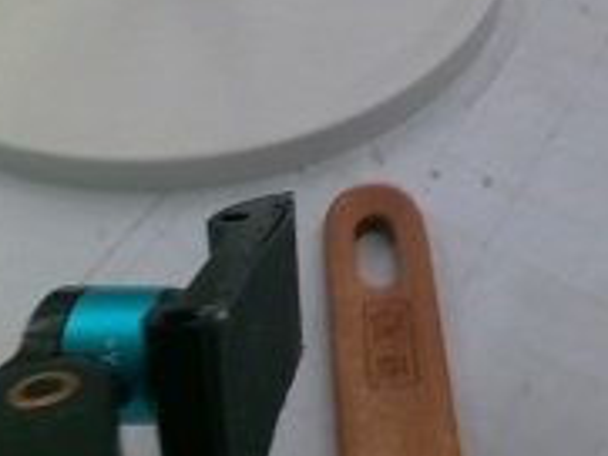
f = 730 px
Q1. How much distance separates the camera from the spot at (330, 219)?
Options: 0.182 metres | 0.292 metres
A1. 0.182 metres

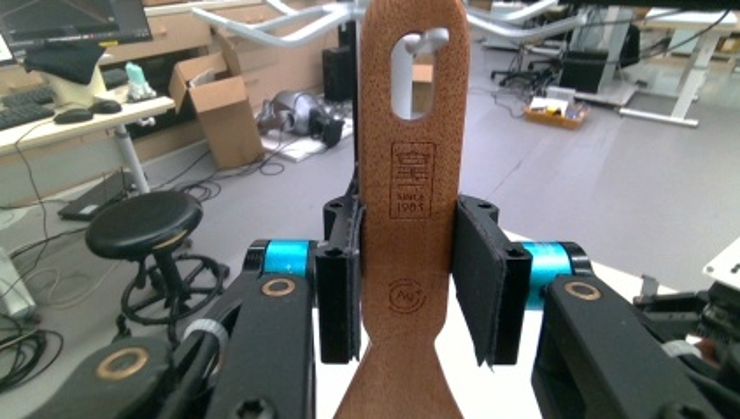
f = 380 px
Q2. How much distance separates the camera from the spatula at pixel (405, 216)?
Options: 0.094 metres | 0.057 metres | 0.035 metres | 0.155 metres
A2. 0.094 metres

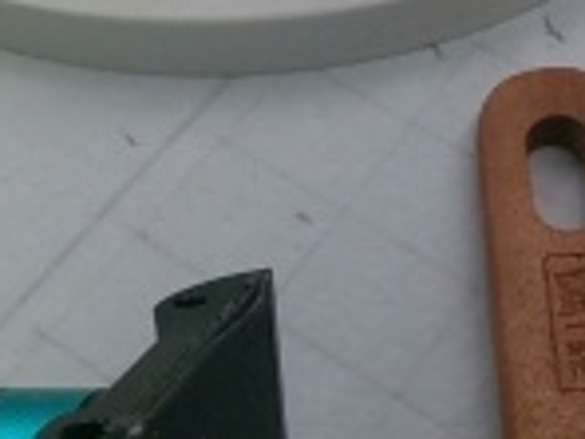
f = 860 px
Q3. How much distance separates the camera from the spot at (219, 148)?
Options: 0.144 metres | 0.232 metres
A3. 0.144 metres

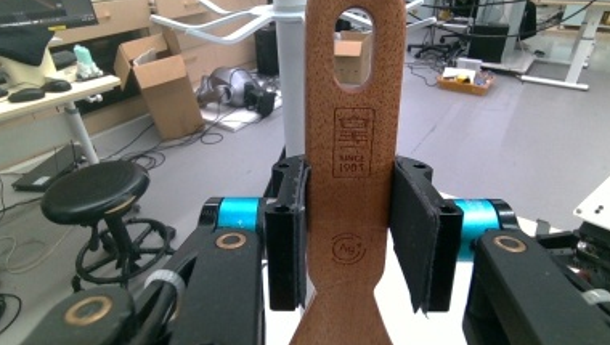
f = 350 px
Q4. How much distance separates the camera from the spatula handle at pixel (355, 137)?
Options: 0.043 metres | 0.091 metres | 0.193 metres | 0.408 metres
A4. 0.091 metres

